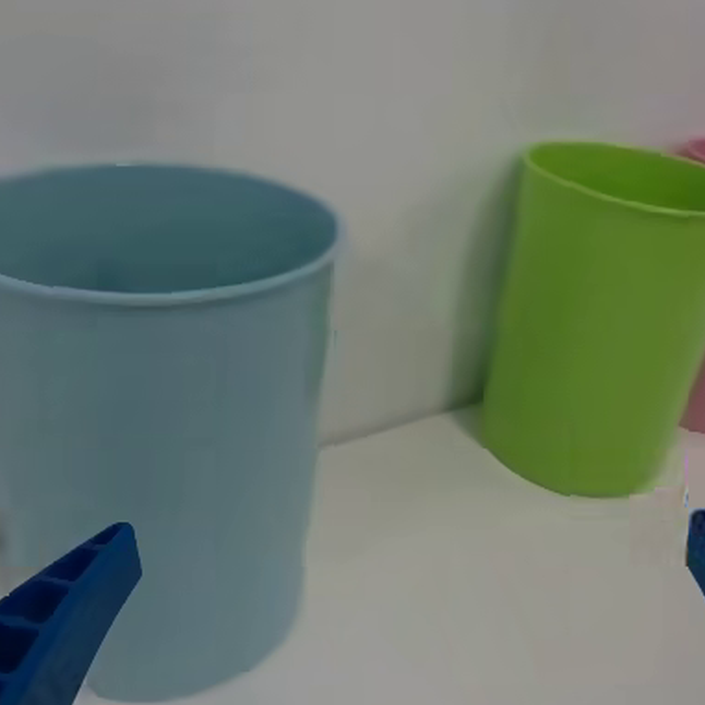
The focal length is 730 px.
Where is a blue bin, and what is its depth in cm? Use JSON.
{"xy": [157, 414], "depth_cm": 27.3}
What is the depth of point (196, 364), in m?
0.27
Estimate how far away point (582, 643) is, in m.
0.42
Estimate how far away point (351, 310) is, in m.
0.51
